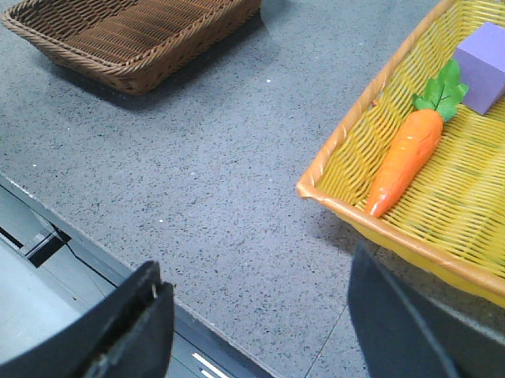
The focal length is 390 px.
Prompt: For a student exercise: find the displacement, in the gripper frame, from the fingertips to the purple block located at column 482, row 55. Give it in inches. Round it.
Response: right: 9 inches, up: 2 inches, forward: 12 inches

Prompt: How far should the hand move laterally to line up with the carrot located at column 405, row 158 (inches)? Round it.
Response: right: 5 inches

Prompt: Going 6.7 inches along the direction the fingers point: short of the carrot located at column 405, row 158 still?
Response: yes

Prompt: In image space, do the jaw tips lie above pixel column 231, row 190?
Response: no

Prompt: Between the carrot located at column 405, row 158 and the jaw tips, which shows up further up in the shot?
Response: the carrot located at column 405, row 158

